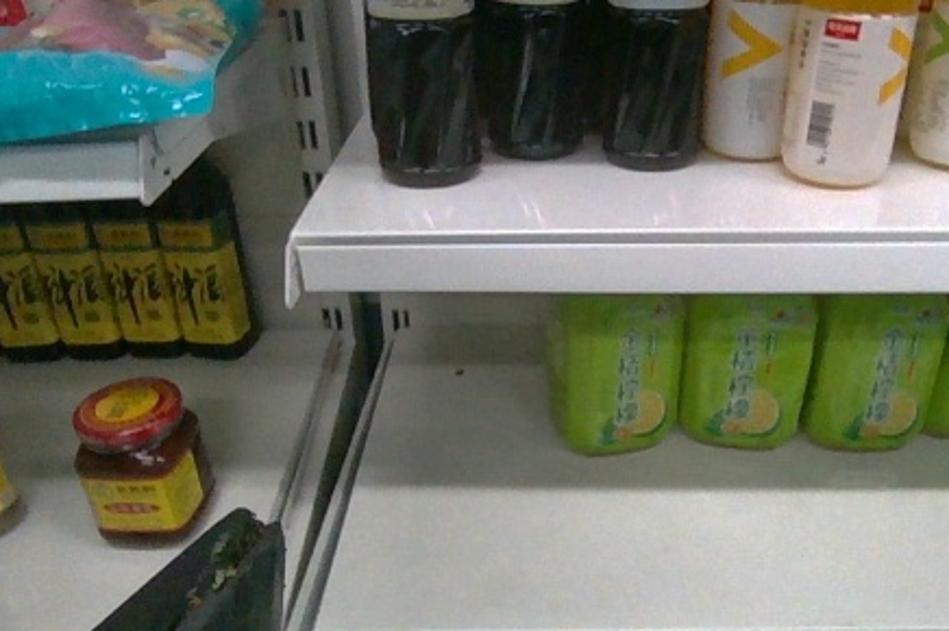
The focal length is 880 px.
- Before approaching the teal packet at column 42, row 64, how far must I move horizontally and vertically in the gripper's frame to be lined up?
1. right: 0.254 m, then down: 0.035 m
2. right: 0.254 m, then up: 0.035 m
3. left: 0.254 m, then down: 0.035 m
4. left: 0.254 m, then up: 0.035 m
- 3. left: 0.254 m, then down: 0.035 m
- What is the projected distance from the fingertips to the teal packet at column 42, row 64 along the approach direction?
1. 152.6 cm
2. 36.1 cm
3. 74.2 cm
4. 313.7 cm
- 2. 36.1 cm
